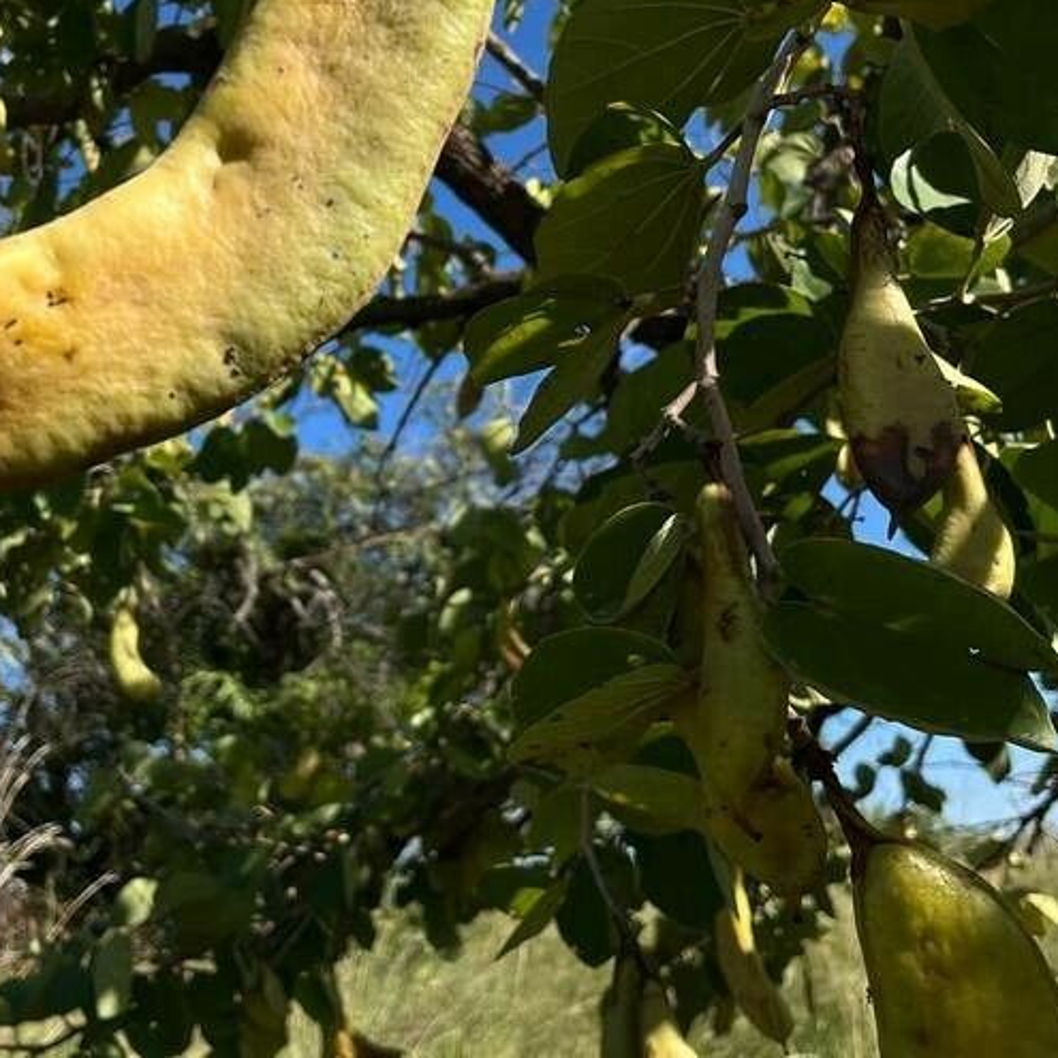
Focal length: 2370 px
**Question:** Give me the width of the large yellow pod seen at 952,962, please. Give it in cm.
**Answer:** My estimate is 4.7cm.

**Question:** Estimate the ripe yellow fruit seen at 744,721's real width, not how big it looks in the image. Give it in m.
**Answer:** Around 0.032m, I'd say.

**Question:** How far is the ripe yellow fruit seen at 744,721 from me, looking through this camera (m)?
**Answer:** Close to 0.696m.

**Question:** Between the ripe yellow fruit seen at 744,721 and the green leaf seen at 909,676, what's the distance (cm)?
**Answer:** It's about 5.8cm.

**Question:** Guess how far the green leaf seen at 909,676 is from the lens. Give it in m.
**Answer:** Around 0.718m.

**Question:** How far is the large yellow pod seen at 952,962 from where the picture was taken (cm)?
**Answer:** 64.3cm.

